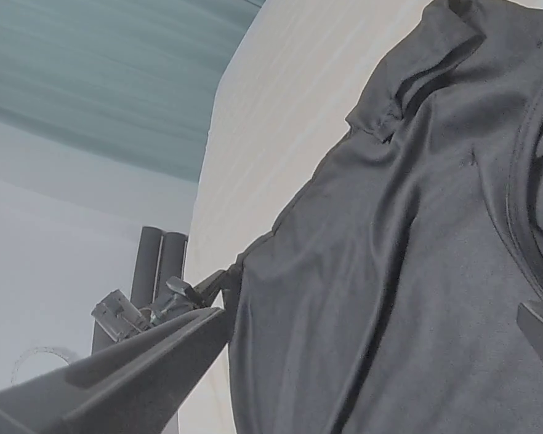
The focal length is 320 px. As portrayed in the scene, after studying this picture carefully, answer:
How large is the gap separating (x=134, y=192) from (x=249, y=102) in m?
2.035

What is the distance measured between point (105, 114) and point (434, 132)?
2.375 meters

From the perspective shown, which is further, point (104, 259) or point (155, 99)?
point (104, 259)

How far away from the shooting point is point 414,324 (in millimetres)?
207

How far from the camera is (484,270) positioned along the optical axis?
0.164 meters

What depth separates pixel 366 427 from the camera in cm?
23.1

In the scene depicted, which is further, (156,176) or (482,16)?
(156,176)

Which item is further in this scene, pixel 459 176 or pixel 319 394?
pixel 319 394

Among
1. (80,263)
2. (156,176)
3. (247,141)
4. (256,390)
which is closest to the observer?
(256,390)

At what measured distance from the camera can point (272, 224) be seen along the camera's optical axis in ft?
1.552

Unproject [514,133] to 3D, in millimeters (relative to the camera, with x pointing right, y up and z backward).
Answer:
(129, 42, -133)

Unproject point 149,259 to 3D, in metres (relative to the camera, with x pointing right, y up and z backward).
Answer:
(-0.893, -0.319, -2.396)

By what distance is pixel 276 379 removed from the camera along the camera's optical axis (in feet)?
1.235

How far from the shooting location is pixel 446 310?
185 millimetres

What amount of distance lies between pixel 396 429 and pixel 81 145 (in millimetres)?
2782

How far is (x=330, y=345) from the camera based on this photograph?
28.8cm

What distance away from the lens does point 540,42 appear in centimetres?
12.6

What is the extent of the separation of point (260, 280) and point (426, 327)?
285 mm

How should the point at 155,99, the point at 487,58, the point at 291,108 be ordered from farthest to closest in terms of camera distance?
the point at 155,99 > the point at 291,108 > the point at 487,58

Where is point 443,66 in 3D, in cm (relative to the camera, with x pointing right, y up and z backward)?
(11.9, 10.6, -18.5)

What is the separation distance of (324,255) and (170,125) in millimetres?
2125

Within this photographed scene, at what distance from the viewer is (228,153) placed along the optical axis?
84.0 cm

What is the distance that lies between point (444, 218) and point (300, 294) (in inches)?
7.85
